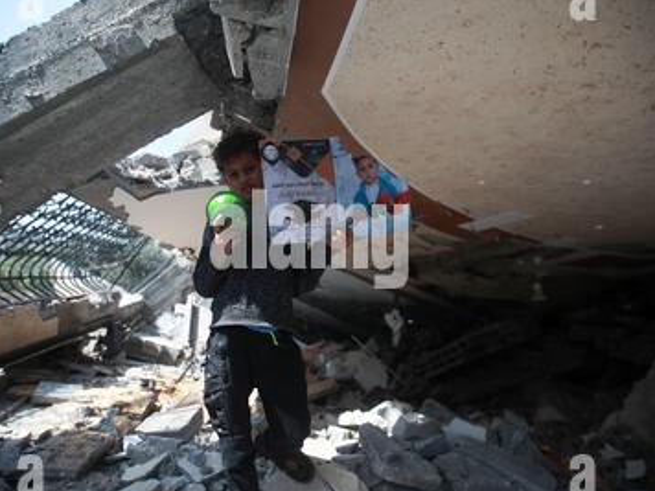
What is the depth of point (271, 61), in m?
2.037
